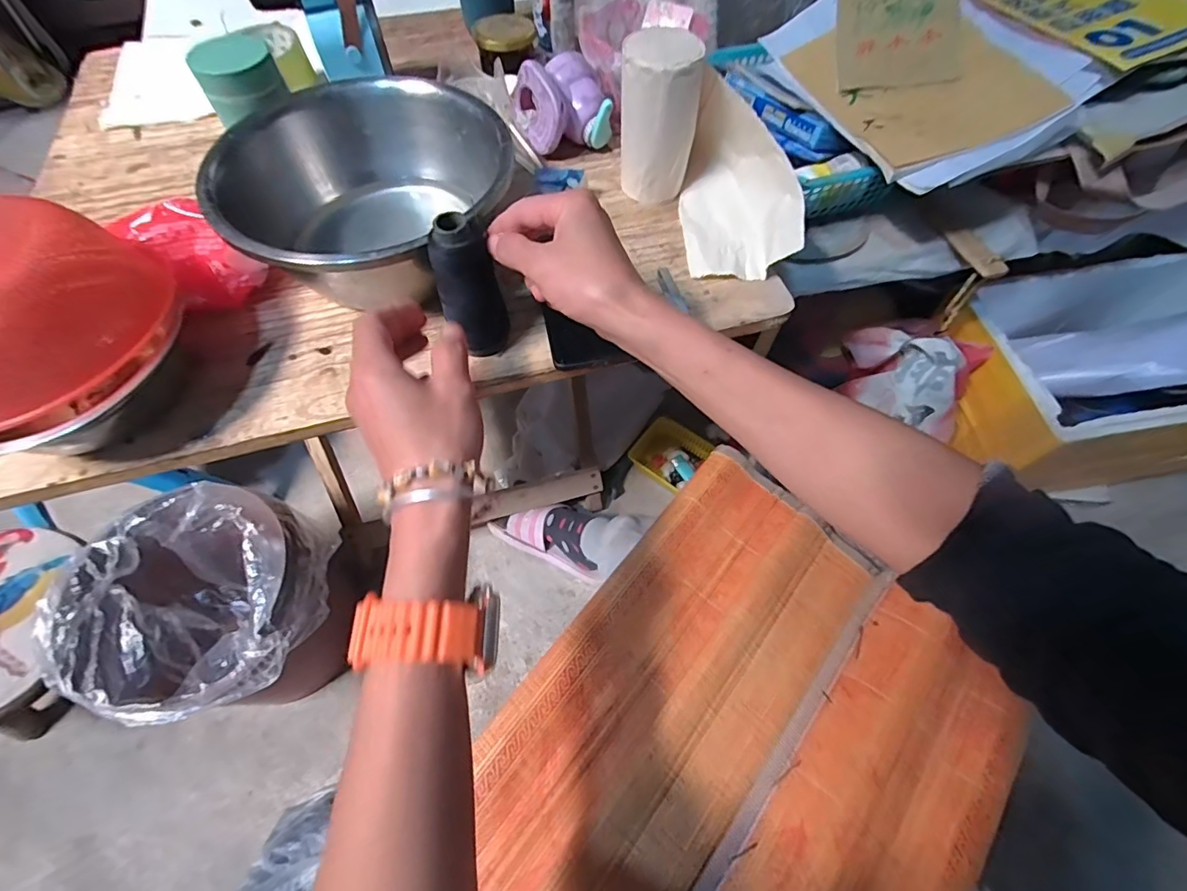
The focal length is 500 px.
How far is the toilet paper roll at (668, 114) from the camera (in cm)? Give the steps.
Endpoints: (664, 26), (660, 203)
Physical size ~ 15.9 cm
Size in the image = sqrt((664 - 660)**2 + (203 - 26)**2) = 177 px
Depth = focal length * physical size / size in the image = 500 * 15.9 / 177 = 44.9 cm
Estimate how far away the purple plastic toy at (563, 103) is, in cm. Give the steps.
Endpoints: (554, 56), (553, 152)
Physical size ~ 9.7 cm
Size in the image = sqrt((554 - 553)**2 + (152 - 56)**2) = 96 px
Depth = focal length * physical size / size in the image = 500 * 9.7 / 96 = 50.5 cm
